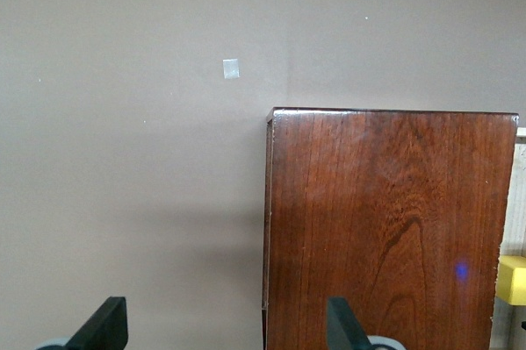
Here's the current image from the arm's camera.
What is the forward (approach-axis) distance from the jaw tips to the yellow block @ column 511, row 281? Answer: 25.3 cm.
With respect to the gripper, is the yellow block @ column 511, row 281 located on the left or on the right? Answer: Right.
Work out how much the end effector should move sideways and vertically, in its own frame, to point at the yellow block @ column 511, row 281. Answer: Right 34.1 cm / down 8.5 cm.
